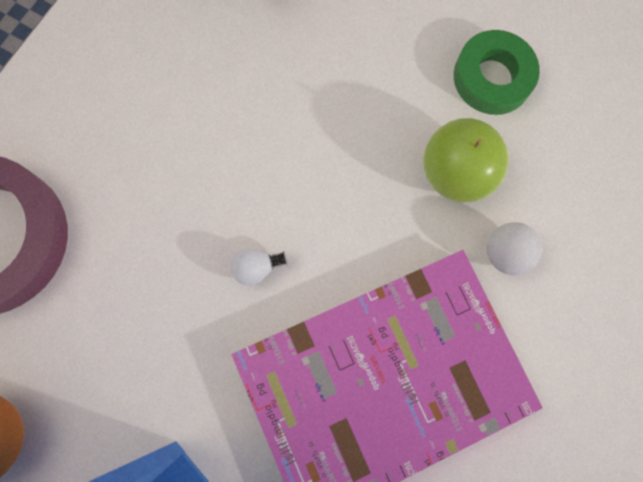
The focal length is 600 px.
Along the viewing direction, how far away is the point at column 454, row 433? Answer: 41.1 cm
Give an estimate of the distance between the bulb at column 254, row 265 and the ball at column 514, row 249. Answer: 18.5 cm
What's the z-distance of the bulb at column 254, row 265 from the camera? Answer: 42.8 cm
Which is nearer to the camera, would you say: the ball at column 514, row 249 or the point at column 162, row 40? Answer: the ball at column 514, row 249
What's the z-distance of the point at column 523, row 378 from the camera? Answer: 42.1 cm
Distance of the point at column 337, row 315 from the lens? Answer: 42.9 cm
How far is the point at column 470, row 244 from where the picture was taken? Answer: 46.1 cm
